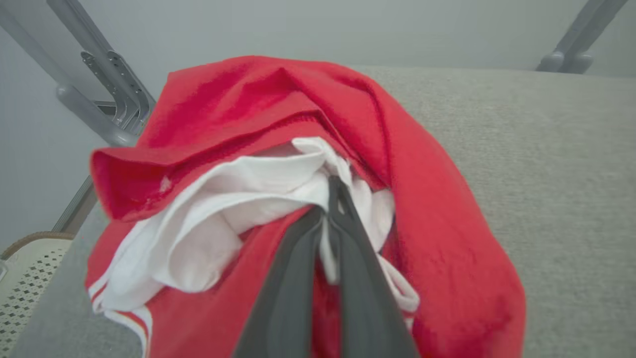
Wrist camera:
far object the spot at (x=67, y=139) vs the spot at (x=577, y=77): The spot at (x=67, y=139)
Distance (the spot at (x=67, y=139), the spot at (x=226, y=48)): 0.377 meters
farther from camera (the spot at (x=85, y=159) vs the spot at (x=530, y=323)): The spot at (x=85, y=159)
